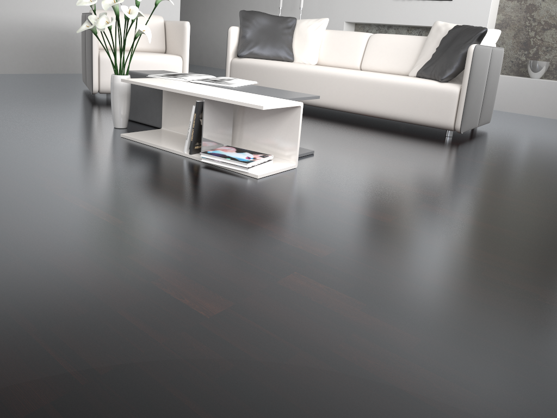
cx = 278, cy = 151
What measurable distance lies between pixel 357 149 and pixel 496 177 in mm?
750

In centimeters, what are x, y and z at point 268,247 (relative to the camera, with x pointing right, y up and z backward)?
(-3, -28, -140)

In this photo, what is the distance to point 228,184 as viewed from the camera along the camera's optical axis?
1.95 m

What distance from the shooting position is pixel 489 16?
532cm

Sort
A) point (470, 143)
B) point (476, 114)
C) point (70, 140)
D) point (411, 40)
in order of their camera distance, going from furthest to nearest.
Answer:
point (411, 40) > point (476, 114) > point (470, 143) > point (70, 140)

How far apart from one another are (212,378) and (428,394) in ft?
1.27

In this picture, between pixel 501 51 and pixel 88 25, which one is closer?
pixel 88 25

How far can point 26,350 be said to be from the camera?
88cm

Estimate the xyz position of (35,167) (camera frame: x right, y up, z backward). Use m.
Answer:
(-0.99, -0.07, -1.95)

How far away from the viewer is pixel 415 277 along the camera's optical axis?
4.24 ft

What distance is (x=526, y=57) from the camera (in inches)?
212

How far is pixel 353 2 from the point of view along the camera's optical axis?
6.33m

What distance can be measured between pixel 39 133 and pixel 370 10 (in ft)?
15.5

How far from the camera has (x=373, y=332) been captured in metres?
1.03

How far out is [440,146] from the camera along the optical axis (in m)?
3.08

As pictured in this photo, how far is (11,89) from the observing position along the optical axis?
12.9ft

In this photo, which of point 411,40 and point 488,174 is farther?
point 411,40

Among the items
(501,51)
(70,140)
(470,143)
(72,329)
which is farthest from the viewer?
(501,51)

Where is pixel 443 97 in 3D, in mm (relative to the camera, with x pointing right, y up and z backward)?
(1150, 380, -3349)

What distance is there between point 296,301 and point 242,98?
1.20 m

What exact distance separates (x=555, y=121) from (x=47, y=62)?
538 centimetres

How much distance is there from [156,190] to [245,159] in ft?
1.58
